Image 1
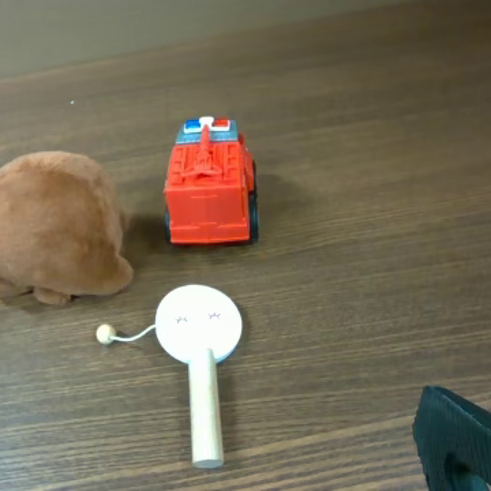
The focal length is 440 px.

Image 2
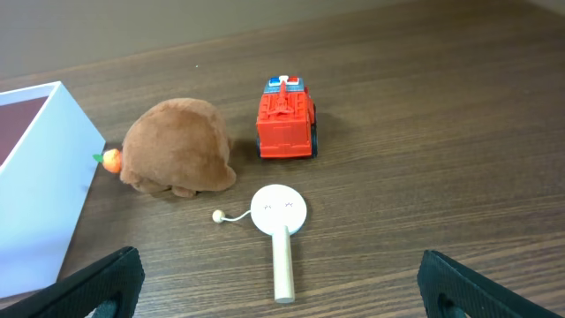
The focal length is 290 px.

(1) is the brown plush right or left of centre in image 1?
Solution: Left
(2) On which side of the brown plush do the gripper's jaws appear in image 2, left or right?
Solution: Right
